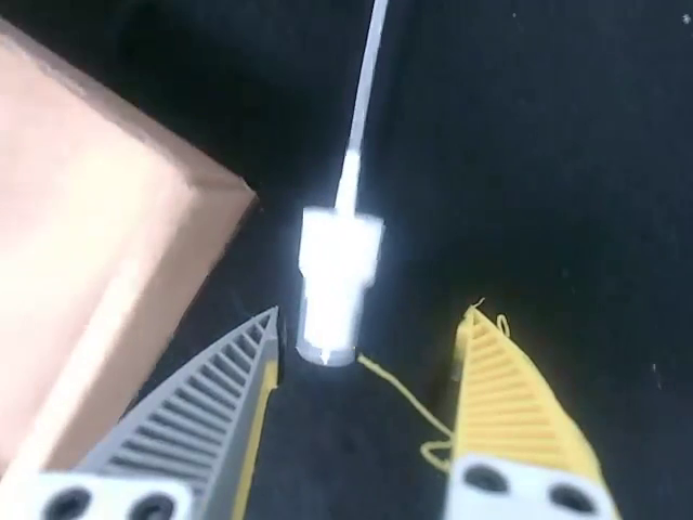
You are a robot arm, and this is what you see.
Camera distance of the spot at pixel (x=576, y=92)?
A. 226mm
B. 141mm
B

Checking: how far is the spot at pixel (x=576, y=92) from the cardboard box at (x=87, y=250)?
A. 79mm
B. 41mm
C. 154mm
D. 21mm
C

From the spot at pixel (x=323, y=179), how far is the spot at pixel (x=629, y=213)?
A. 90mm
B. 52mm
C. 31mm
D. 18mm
A

